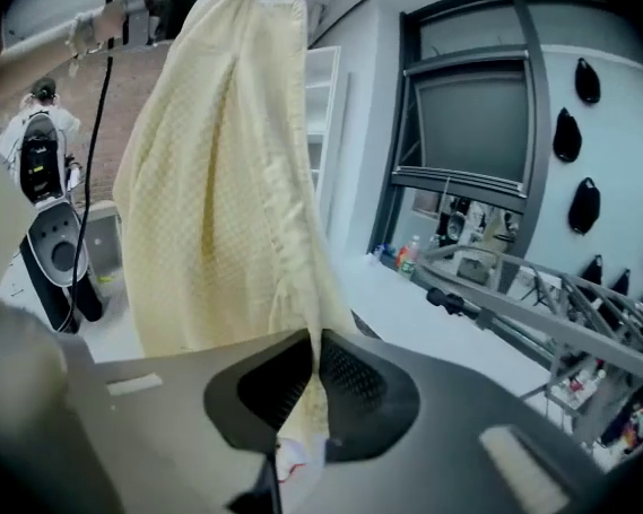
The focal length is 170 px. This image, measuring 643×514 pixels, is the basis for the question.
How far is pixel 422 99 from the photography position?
861 millimetres

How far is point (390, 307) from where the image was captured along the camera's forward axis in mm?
910

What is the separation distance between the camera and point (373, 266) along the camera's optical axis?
1.269m

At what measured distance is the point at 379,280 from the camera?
3.668ft

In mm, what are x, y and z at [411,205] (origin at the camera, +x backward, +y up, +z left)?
(-1214, 400, -711)

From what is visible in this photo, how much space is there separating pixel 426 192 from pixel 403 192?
0.629 ft

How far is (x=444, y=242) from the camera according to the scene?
103.6 cm

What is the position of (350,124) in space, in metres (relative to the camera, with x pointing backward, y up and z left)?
(-0.983, 0.911, -0.209)

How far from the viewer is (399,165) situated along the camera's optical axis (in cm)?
104.3

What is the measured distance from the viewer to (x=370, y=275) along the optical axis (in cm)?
117.9

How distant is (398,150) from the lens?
1004 mm

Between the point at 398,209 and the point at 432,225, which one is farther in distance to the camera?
the point at 398,209

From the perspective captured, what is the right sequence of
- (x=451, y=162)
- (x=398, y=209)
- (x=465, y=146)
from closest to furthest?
1. (x=465, y=146)
2. (x=451, y=162)
3. (x=398, y=209)

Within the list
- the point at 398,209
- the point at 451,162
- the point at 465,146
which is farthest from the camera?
the point at 398,209

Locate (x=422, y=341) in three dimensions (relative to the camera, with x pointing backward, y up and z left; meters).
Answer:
(-0.737, -0.423, -0.494)

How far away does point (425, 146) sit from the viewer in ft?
3.478

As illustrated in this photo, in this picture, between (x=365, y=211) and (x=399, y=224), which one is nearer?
(x=365, y=211)

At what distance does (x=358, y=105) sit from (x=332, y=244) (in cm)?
102.5

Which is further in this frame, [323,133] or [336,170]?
[336,170]

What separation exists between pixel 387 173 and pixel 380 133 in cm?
27.7

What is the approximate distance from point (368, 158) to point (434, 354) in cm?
115.5

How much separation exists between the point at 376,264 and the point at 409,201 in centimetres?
56.9

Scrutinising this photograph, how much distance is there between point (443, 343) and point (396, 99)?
4.981 ft
